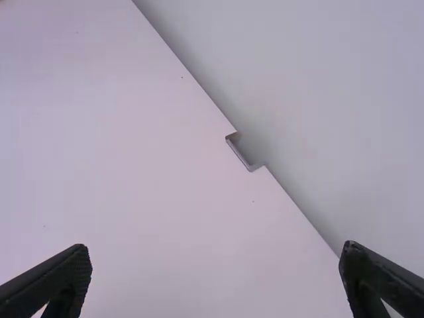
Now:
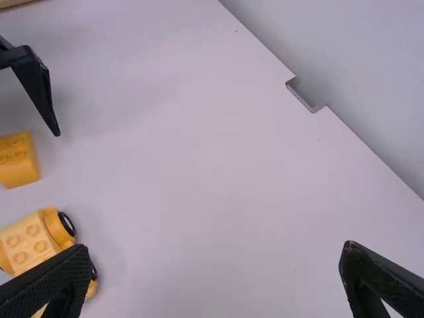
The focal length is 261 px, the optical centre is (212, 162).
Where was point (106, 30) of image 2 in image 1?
[28, 51]
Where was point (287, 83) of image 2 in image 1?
[227, 138]
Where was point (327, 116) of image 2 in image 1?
[265, 177]
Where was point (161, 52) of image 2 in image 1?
[92, 85]
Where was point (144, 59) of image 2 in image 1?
[68, 90]
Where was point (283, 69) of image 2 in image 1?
[224, 122]
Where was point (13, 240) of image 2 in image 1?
out of view
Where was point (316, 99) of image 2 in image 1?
[255, 157]
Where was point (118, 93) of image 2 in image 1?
[24, 123]
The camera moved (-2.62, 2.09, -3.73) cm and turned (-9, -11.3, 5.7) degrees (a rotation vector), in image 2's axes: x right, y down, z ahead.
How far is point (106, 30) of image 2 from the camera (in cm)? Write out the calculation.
In image 1: (28, 51)
Lens distortion: small
Corrected for the turn = (28, 51) rotated by (9, 11.3, -5.7) degrees = (75, 32)
Parallax in x = 75 − 106 = -31 px
Pixels from centre = 75 − 212 = -137 px
Depth = (focal length × move right − pixels from centre × move ahead) / parallax = (261 × (-2.62) − (-137) × (-3.73)) / (-31) = (-683.82 − 511.01) / (-31) = -1194.83 / (-31) = 38.5 cm
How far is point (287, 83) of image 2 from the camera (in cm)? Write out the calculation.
In image 1: (227, 138)
Lens distortion: small
Corrected for the turn = (227, 138) rotated by (9, 11.3, -5.7) degrees = (276, 90)
Parallax in x = 276 − 287 = -11 px
Pixels from centre = 276 − 212 = 64 px
Depth = (focal length × move right − pixels from centre × move ahead) / parallax = (261 × (-2.62) − 64 × (-3.73)) / (-11) = (-683.82 − (-238.72)) / (-11) = -445.1 / (-11) = 40.5 cm
